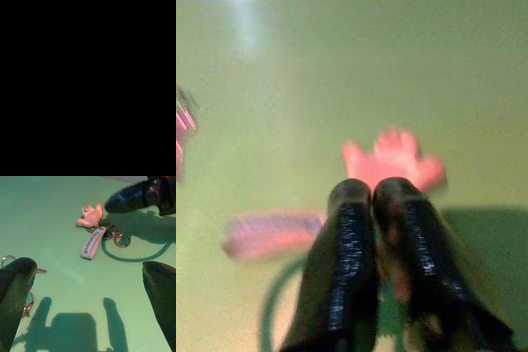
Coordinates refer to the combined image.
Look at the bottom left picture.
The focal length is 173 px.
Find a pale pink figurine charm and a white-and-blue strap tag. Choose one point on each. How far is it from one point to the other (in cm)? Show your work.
Pale pink figurine charm: at (91, 216), depth: about 27.2 cm
White-and-blue strap tag: at (92, 242), depth: about 24.3 cm
Difference across the image: about 4.3 cm
Depth difference = 27.2 - 24.3 = 2.9 cm
Total distance = sqrt(difference across the image^2 + depth difference^2) = sqrt(4.3^2 + 2.9^2) = 5.2 cm
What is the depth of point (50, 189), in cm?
36.4
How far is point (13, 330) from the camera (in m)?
0.076
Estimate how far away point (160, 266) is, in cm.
8.6
